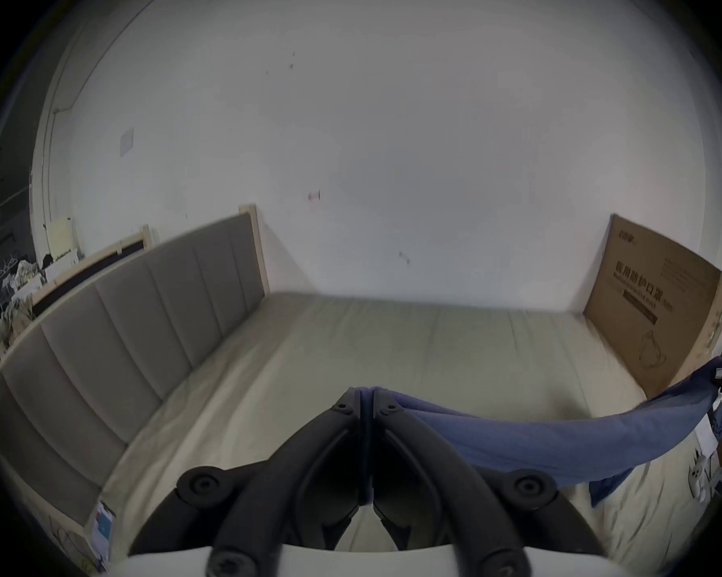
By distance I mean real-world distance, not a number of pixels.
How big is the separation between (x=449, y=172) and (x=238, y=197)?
81.6 cm

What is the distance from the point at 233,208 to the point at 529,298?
51.65 inches

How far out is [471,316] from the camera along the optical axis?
76.1cm

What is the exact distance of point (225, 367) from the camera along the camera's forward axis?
0.543 m

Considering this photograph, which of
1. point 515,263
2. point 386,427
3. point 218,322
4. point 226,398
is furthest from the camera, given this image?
point 515,263

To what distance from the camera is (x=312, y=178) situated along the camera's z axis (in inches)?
29.69

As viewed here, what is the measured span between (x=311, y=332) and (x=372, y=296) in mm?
315

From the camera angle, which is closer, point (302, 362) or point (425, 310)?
point (302, 362)

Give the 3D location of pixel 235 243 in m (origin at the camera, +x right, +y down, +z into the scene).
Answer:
(-0.444, -0.161, 0.724)

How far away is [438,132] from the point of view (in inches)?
23.99

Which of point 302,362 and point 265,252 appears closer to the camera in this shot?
point 302,362

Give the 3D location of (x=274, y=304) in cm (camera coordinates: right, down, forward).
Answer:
(-33.9, 6.2, 86.3)

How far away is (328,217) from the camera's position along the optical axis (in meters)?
0.809

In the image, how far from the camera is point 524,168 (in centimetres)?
58.9

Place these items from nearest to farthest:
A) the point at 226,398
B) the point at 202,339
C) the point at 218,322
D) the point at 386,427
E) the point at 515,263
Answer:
the point at 386,427, the point at 226,398, the point at 202,339, the point at 218,322, the point at 515,263

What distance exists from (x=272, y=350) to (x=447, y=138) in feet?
2.818

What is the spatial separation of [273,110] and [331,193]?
417 mm

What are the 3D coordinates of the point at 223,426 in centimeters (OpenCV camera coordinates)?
(-30.2, 29.4, 37.8)

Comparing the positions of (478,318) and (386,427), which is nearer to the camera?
(386,427)

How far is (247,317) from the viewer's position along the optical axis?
0.788 meters

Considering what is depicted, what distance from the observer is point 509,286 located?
31.07 inches

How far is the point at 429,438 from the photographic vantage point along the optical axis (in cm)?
6.6

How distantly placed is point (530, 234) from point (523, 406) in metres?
0.613
